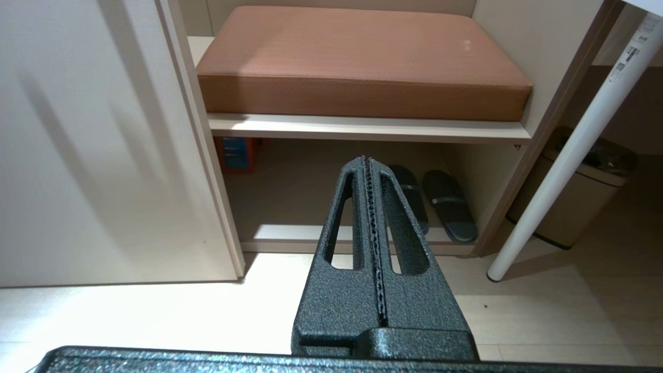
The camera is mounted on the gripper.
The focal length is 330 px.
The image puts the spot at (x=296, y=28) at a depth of 83.2 centimetres.
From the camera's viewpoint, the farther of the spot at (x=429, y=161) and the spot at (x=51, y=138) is the spot at (x=429, y=161).
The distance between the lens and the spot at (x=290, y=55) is 71.9 centimetres.
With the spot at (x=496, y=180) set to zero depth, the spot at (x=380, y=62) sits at -11.2 centimetres.
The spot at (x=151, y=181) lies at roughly 64.9 centimetres from the camera.
